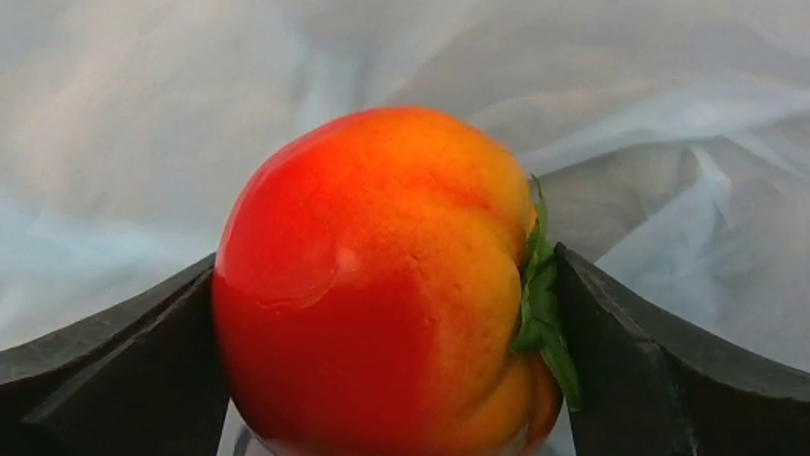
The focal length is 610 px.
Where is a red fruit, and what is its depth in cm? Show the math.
Position in the image: (385, 292)
Opposite edges: (216, 323), (520, 287)
Apparent size = √((520 − 216)² + (323 − 287)²) = 306 px
True size ≈ 5.7 cm
Depth = focal length × true size / apparent size = 610 × 5.7 / 306 = 11.4 cm
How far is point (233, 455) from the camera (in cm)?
19.3
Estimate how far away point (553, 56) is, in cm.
17.7
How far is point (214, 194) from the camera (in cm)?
20.9
